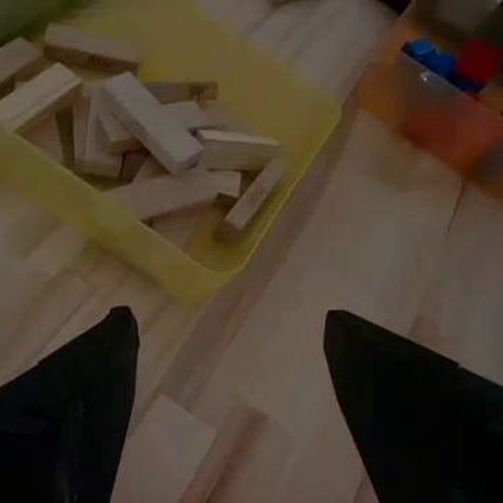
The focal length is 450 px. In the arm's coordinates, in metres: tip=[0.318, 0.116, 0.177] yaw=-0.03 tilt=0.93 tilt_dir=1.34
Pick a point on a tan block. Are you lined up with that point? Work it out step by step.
Tan block: pixel (168, 447)
Going straight down, the gripper lands at: (135, 448)
Error right in the image ≈ 0.019 m
Error up in the image ≈ 0.002 m
Image right, in the arm's axes = (cos(yaw), sin(yaw)) = (cos(-0.03), sin(-0.03)) = (1.000, -0.030)
Image up, in the arm's axes = (-sin(yaw), cos(yaw)) = (0.030, 1.000)
Move = error right · image right + error up · image up = 0.019 · (1.000, -0.030) + 0.002 · (0.030, 1.000) = (0.019, 0.001) m
Target = tip + move = (0.318, 0.116) + (0.019, 0.001) = (0.337, 0.117) m
Length of the move = √(0.019² + 0.001²) = 0.019 m
Lined up (within 0.02 m)? 0.019 < 0.02, so yes
